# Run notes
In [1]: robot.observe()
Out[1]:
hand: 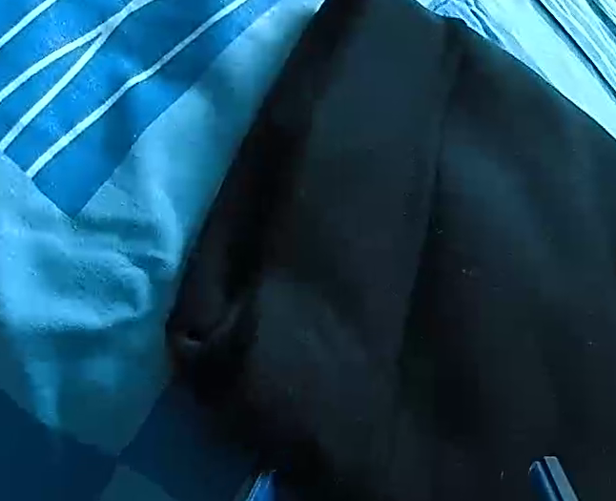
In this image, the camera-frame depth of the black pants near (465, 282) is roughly 15.5 centimeters.
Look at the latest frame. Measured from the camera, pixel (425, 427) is 13.7 centimeters away.
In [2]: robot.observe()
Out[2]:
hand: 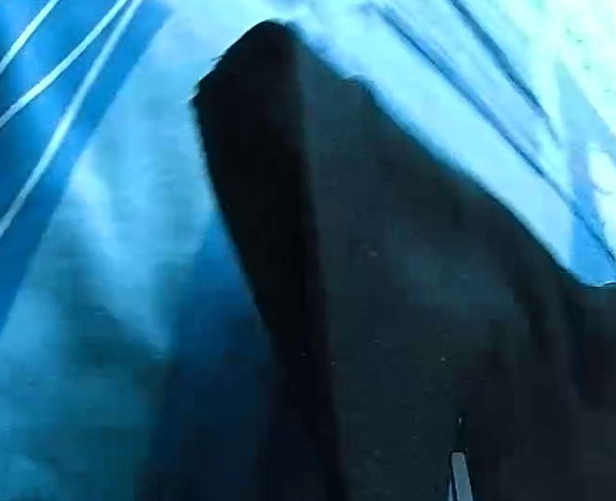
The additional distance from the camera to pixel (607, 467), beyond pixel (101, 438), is 11.3 centimeters.
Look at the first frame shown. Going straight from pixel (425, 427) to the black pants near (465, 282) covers 4.2 centimeters.
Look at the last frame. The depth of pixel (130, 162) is 15.3 centimeters.
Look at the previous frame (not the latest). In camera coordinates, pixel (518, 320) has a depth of 16.1 centimeters.
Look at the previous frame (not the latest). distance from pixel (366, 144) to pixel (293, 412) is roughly 7.1 centimeters
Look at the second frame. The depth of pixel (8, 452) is 10.9 centimeters.
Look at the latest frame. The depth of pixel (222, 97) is 12.4 centimeters.
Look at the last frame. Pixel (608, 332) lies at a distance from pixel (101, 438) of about 25.0 centimeters.
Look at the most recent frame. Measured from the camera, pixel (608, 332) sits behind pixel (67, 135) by 12.9 centimeters.
